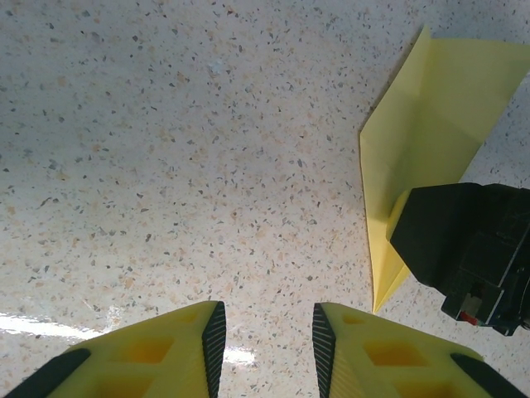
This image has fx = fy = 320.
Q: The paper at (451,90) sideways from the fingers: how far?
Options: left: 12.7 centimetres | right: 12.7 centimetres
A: right: 12.7 centimetres
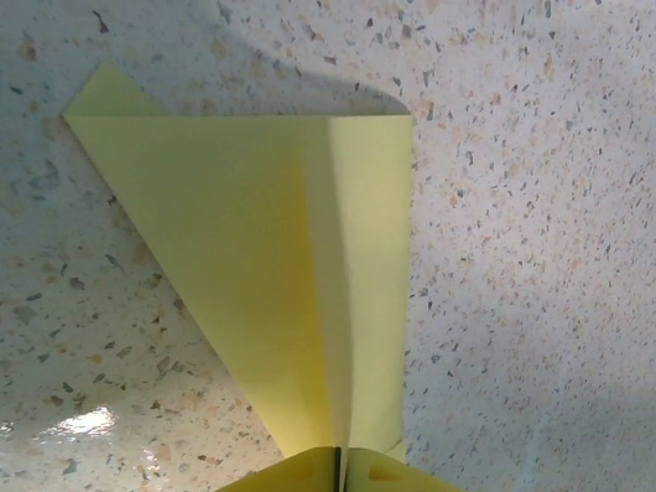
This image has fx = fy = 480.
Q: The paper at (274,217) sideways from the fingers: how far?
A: left: 1.6 centimetres
